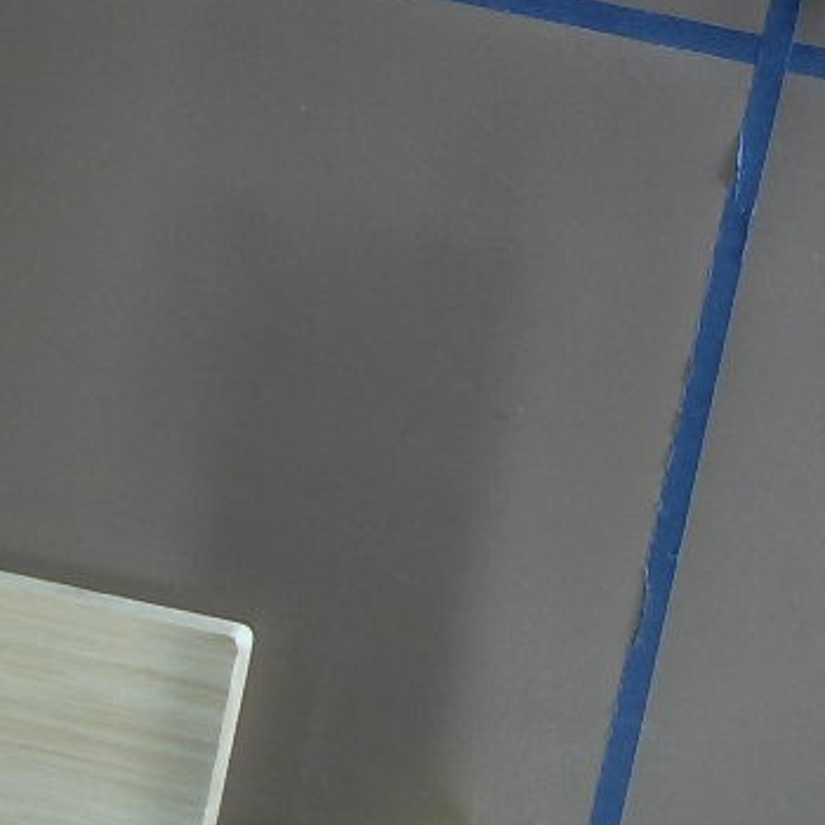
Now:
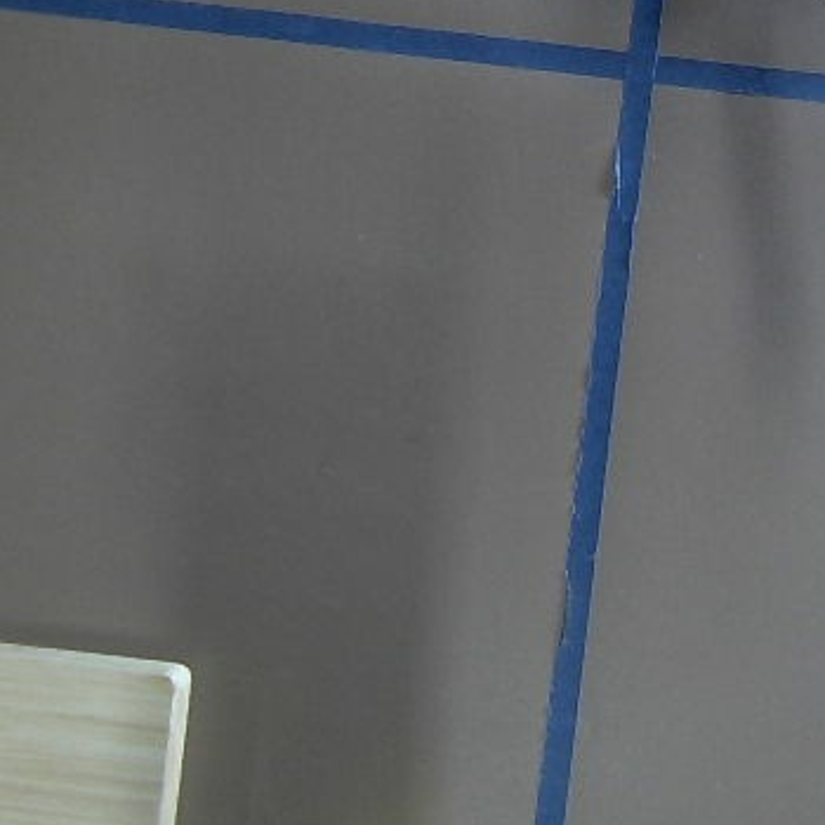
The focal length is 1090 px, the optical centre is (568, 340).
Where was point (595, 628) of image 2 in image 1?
[671, 629]
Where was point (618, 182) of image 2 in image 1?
[739, 171]
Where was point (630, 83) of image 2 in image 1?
[761, 68]
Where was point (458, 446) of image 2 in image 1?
[547, 430]
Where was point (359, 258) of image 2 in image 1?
[462, 225]
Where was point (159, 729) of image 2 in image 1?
[217, 689]
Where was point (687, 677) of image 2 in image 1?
[760, 689]
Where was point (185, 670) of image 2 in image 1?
[248, 632]
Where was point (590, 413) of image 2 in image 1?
[687, 409]
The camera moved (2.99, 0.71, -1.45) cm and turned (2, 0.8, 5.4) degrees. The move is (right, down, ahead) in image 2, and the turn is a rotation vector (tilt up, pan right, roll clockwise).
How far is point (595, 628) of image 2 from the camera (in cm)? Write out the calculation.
Match in image 1: (671, 629)
Lens distortion: small
Corrected for the turn = (671, 629) rotated by (-2, -0.8, -5.4) degrees = (685, 659)
Shift in x = 685 − 595 = 90 px
Pixels from centre = 685 − 568 = 117 px
Depth = (focal length × move right − pixels from centre × move ahead) / shift = (1090 × 2.99 − 117 × (-1.45)) / 90 = (3259.1 − (-169.65)) / 90 = 3428.75 / 90 = 38.1 cm
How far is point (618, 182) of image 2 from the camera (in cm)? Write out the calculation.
Match in image 1: (739, 171)
Lens distortion: small
Corrected for the turn = (739, 171) rotated by (-2, -0.8, -5.4) degrees = (708, 196)
Shift in x = 708 − 618 = 90 px
Pixels from centre = 708 − 568 = 140 px
Depth = (focal length × move right − pixels from centre × move ahead) / shift = (1090 × 2.99 − 140 × (-1.45)) / 90 = (3259.1 − (-203)) / 90 = 3462.1 / 90 = 38.5 cm
